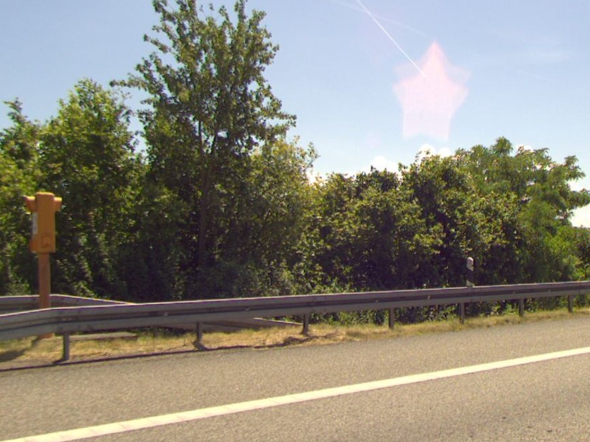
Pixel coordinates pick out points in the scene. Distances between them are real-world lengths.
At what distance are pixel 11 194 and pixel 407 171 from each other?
11.9 meters

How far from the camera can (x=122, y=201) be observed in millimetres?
15710

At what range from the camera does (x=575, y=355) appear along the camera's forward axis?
8.98 meters

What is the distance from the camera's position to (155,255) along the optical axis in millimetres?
13727

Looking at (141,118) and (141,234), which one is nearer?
(141,234)

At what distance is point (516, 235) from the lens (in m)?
19.9

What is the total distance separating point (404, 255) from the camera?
18.3 meters

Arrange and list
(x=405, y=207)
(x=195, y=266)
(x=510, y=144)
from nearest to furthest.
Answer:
(x=195, y=266) → (x=405, y=207) → (x=510, y=144)

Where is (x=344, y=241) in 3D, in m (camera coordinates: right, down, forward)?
(1.28, 0.50, 17.11)

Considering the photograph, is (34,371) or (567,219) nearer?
(34,371)

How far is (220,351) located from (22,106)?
35.0 ft

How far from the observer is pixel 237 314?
1038 centimetres

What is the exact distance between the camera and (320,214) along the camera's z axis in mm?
17627

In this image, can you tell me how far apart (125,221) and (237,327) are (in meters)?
3.74

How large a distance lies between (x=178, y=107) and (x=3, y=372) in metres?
7.66

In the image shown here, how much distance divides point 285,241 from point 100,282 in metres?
6.41

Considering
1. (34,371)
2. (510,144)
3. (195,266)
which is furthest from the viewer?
(510,144)

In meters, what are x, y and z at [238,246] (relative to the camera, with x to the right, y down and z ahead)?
(-1.33, 0.60, 16.69)

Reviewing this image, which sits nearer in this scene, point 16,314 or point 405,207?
point 16,314

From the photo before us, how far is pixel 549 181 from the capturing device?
949 inches

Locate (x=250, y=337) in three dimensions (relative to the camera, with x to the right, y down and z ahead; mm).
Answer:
(-676, 1762, 10744)

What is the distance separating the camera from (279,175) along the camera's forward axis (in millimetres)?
15763

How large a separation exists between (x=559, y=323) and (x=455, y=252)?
548 cm
